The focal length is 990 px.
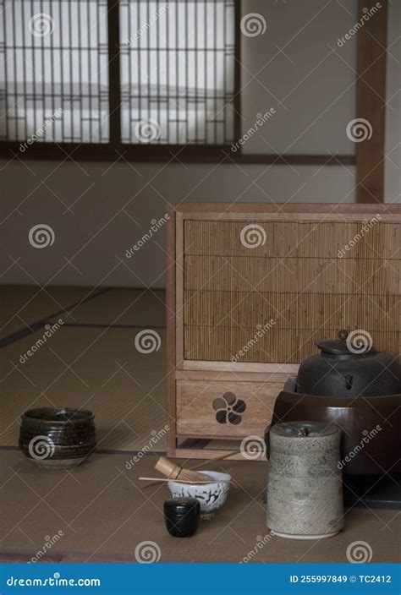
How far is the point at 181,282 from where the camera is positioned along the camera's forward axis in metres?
3.26

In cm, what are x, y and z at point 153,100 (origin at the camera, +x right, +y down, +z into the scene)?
(-34, -143, 715)

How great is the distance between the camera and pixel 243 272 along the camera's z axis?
322 centimetres

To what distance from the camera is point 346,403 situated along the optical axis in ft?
8.93

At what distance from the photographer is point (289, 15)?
6902 millimetres

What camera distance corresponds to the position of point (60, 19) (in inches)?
284

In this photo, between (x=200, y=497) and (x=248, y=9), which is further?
(x=248, y=9)

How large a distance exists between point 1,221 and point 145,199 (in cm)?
113

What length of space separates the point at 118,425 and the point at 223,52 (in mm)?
4098

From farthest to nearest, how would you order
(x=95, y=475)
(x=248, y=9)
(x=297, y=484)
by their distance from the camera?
(x=248, y=9)
(x=95, y=475)
(x=297, y=484)

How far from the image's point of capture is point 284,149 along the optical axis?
7.10 meters

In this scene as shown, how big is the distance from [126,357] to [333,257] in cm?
189

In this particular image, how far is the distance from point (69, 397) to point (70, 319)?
1891 mm

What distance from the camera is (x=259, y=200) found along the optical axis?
7090 mm

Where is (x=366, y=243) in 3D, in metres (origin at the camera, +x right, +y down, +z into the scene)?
(0.53, -0.17, 3.14)

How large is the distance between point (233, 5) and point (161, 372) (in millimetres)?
3463

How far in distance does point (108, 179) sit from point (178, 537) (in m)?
5.04

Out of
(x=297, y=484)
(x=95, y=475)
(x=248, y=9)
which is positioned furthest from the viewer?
(x=248, y=9)

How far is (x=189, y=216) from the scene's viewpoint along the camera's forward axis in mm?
3213

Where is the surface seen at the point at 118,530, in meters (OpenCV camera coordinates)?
(-0.22, 0.62, 2.61)

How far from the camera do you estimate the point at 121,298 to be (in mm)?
6832

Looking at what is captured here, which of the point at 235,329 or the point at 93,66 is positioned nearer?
the point at 235,329

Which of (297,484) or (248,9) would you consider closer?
(297,484)
